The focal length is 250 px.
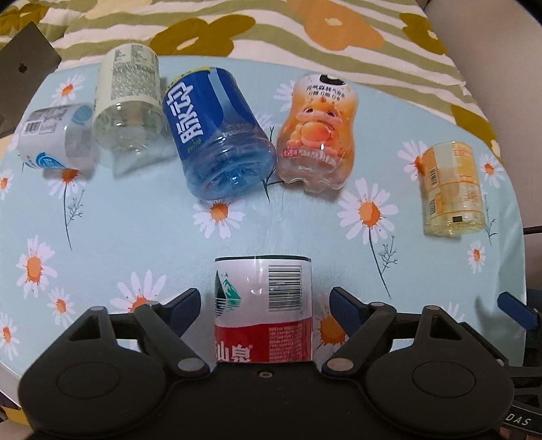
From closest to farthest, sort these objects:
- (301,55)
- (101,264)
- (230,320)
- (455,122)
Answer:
(230,320) < (101,264) < (455,122) < (301,55)

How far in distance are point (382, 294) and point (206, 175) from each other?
0.172 metres

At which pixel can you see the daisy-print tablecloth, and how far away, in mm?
(136, 230), 186 mm

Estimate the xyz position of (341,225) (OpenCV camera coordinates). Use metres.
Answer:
(0.064, -0.008, 0.206)

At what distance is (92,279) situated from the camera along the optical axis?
0.572ft

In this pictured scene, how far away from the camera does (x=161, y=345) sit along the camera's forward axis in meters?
0.068

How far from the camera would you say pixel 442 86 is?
0.423 meters

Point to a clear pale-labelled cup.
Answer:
(129, 102)

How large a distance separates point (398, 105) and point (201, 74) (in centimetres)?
22.3

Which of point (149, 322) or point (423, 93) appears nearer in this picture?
point (149, 322)

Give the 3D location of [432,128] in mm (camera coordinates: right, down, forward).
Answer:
(203, -130, 238)

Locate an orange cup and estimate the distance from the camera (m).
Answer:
[317, 135], 0.154 m

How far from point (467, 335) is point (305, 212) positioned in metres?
0.155

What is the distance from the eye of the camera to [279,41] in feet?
1.395

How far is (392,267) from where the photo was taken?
0.205m

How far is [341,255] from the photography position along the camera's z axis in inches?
7.93

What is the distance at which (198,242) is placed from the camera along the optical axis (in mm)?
190

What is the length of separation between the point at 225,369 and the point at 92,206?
0.198 m

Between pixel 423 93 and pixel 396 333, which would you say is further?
pixel 423 93

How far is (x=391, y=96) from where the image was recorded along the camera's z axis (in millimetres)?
239

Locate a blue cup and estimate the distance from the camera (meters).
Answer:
(217,135), 0.145 meters
